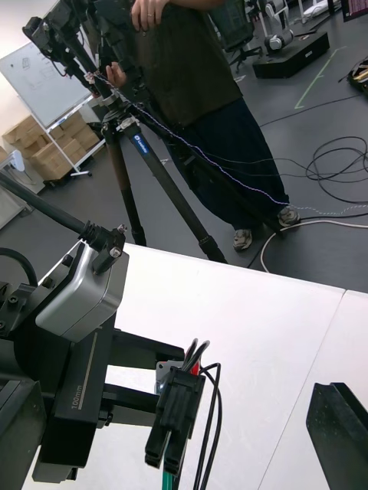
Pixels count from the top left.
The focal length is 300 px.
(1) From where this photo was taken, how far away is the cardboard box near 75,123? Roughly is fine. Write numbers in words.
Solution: four hundred fifty-nine centimetres
